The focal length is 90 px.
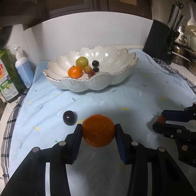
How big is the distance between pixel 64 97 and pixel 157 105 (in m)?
0.226

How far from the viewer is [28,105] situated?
0.717ft

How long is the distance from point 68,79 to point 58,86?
0.067 meters

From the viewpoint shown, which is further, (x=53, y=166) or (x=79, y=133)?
(x=79, y=133)

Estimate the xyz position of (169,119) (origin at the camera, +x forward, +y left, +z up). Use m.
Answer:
(0.120, -0.121, -0.035)

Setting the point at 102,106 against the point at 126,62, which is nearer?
the point at 102,106

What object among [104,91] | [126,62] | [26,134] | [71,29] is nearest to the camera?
[26,134]

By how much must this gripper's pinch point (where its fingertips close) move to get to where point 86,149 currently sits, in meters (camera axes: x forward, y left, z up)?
(0.000, 0.019, -0.039)

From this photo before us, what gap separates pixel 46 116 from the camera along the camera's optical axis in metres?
0.185

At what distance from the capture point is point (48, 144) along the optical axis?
0.136 m

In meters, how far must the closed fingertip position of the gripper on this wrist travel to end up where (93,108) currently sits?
0.066

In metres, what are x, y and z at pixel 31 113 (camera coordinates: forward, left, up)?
(0.195, 0.175, -0.038)

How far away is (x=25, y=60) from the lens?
0.255 meters

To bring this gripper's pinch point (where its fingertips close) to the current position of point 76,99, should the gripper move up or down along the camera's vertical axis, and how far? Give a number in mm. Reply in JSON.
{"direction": "up", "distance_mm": 38}

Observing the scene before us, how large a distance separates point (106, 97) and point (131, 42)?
41.4cm

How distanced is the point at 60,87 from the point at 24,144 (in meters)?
0.159

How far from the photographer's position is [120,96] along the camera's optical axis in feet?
0.691

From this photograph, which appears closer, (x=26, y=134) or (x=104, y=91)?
(x=26, y=134)

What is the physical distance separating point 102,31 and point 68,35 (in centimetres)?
15.7

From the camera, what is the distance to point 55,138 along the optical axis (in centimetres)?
14.5

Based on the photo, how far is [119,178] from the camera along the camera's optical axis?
0.291 ft

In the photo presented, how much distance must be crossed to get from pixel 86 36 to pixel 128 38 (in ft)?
0.757

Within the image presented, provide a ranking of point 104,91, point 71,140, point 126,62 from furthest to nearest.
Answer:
point 126,62 → point 104,91 → point 71,140

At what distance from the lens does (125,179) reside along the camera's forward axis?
0.086m

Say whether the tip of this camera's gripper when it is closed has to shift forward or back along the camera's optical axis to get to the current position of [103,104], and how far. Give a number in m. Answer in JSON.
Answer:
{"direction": "forward", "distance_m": 0.070}

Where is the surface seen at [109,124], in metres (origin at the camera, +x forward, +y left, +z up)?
(0.107, -0.013, -0.031)

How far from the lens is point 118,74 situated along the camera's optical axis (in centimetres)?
17.6
